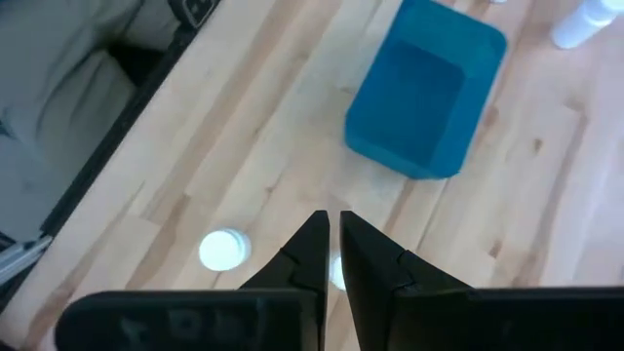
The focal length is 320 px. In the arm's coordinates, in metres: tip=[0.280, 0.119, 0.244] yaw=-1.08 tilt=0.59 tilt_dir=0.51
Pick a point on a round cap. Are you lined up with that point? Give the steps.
Round cap: at (226, 245)
Spot straight below the gripper: (322, 241)
Error right in the picture ≈ -0.089 m
Error up in the picture ≈ -0.005 m
Picture right, in the arm's axes = (cos(yaw), sin(yaw)) = (cos(-1.08), sin(-1.08)) = (0.471, -0.882)
Picture up, in the arm's axes = (-sin(yaw), cos(yaw)) = (0.882, 0.471)
Move = error right × picture right + error up × picture up = -0.089 × (0.471, -0.882) + (-0.005) × (0.882, 0.471) = (-0.046, 0.076) m
Goal = tip + move = (0.280, 0.119) + (-0.046, 0.076) = (0.234, 0.195) m
Length of the move = √((-0.046)² + 0.076²) = 0.089 m
Lined up (within 0.02 m)? 0.089 ≥ 0.02, so no
